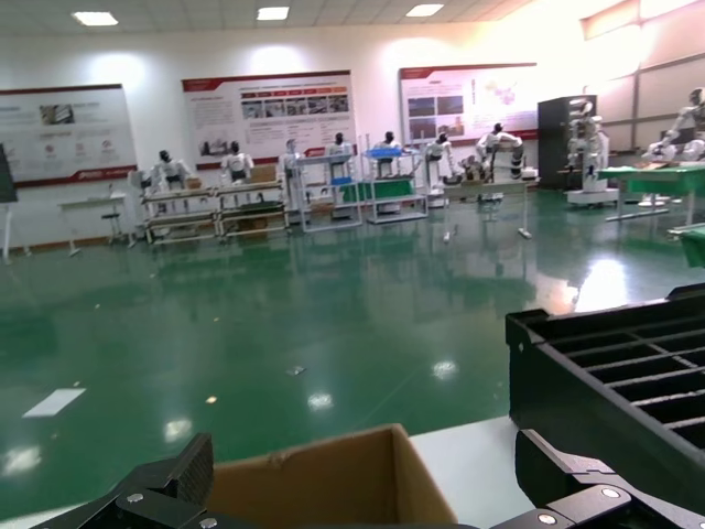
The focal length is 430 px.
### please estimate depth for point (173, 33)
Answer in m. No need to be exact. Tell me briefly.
It's 6.8 meters away.

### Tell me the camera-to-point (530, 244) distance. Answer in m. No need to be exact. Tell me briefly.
4.5 meters, roughly.

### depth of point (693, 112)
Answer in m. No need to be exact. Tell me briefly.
Roughly 4.9 meters from the viewpoint.

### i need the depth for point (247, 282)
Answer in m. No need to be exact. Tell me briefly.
Maybe 4.1 meters.

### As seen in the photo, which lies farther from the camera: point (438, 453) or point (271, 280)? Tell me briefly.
Point (271, 280), I'd say.

